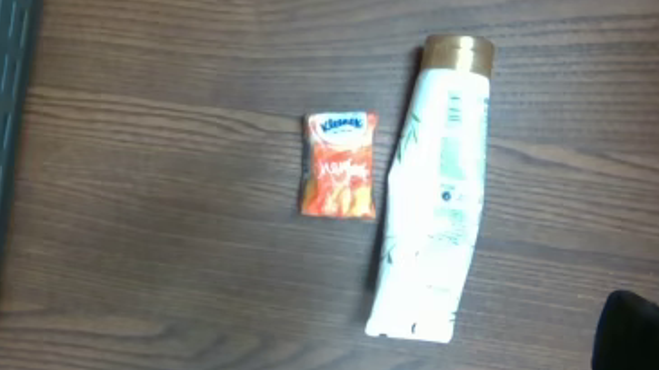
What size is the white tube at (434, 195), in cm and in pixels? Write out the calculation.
Real span ≈ 20.8 cm
Opposite edges: (413, 337), (458, 36)
Apparent span = √((458 − 413)² + (337 − 36)²) = 304 px
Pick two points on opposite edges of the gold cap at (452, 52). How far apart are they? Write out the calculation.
Real span ≈ 4.7 cm
Opposite edges: (424, 48), (492, 58)
Apparent span = √((492 − 424)² + (58 − 48)²) = 69 px
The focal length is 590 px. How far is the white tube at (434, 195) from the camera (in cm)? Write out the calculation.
Distance = focal length × real span / apparent span = 590 × 20.8 / 304 = 40.4 cm
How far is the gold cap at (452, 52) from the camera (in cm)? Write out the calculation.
Distance = focal length × real span / apparent span = 590 × 4.7 / 69 = 40.2 cm
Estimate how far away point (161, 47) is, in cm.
45.3
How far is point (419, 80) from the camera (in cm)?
41.7
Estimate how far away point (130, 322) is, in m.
0.428
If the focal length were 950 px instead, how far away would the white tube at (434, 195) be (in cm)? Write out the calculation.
Distance = focal length × real span / apparent span = 950 × 20.8 / 304 = 65.0 cm
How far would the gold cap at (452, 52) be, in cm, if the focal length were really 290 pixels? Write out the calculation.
Distance = focal length × real span / apparent span = 290 × 4.7 / 69 = 19.8 cm
